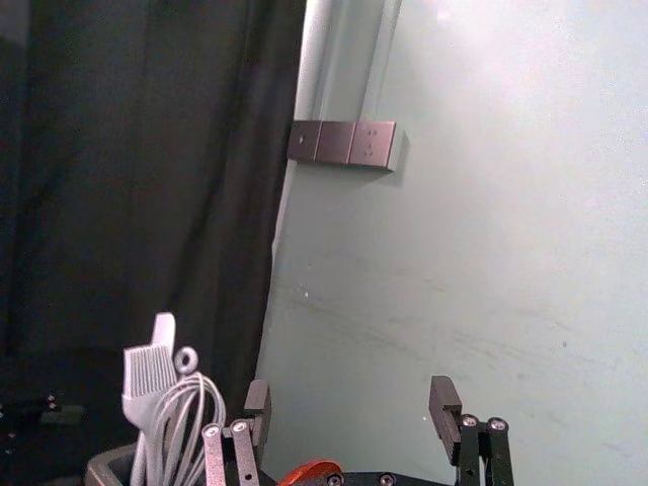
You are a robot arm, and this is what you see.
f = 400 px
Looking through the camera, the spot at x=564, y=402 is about 591 millimeters away.
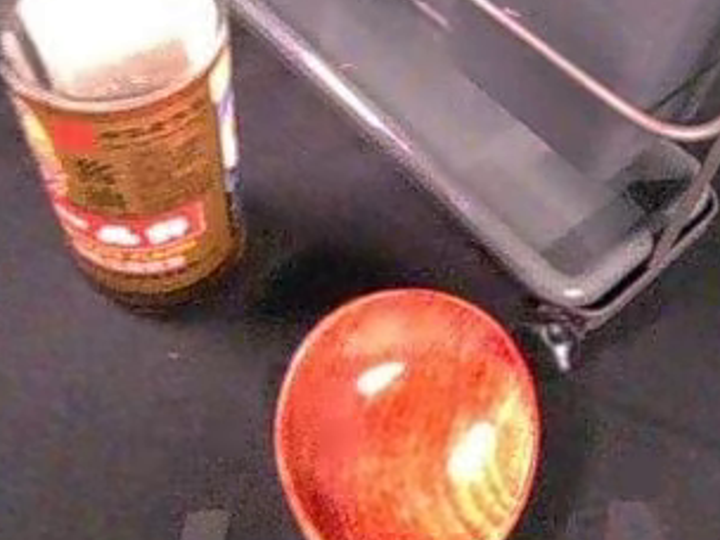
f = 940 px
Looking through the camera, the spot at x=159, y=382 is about 241 millimeters away.
